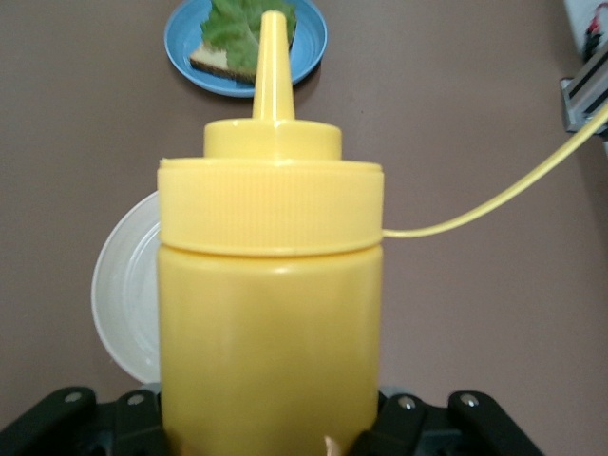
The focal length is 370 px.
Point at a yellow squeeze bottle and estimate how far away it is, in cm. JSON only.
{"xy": [271, 252], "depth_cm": 7.0}
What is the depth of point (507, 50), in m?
0.485
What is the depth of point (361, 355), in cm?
8.6
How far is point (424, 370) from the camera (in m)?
0.316
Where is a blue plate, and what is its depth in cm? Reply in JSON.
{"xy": [182, 32], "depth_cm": 45.4}
